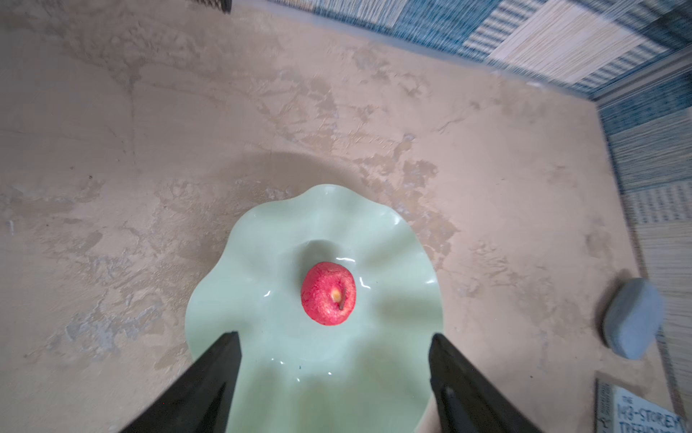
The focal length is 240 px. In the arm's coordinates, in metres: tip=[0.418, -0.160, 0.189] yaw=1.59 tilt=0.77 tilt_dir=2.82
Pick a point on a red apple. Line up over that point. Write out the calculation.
Red apple: at (328, 292)
Where the gripper would land: (279, 305)
Gap right in the image ≈ 0.037 m
Gap up in the image ≈ 0.013 m
Image right, in the arm's axes = (cos(yaw), sin(yaw)) = (cos(1.59), sin(1.59)) = (-0.019, 1.000)
Image up, in the arm's axes = (-sin(yaw), cos(yaw)) = (-1.000, -0.019)
Move = gap right * image right + gap up * image up = 0.037 * (-0.019, 1.000) + 0.013 * (-1.000, -0.019) = (-0.014, 0.037) m
Goal = tip + move = (0.418, -0.160) + (-0.014, 0.037) = (0.404, -0.123) m
Length of the move = sqrt((-0.014)^2 + 0.037^2) = 0.040 m
Lined up before moving (within 0.02 m)? 0.040 >= 0.02, so no
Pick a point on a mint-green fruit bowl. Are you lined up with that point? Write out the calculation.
Mint-green fruit bowl: at (342, 377)
Where the gripper would land: (279, 305)
Gap right in the image ≈ 0.067 m
Gap up in the image ≈ -0.068 m
Image right, in the arm's axes = (cos(yaw), sin(yaw)) = (cos(1.59), sin(1.59)) = (-0.019, 1.000)
Image up, in the arm's axes = (-sin(yaw), cos(yaw)) = (-1.000, -0.019)
Move = gap right * image right + gap up * image up = 0.067 * (-0.019, 1.000) + (-0.068) * (-1.000, -0.019) = (0.067, 0.068) m
Goal = tip + move = (0.418, -0.160) + (0.067, 0.068) = (0.485, -0.092) m
Length of the move = sqrt(0.067^2 + 0.068^2) = 0.095 m
Lined up (within 0.02 m)? 0.095 >= 0.02, so no
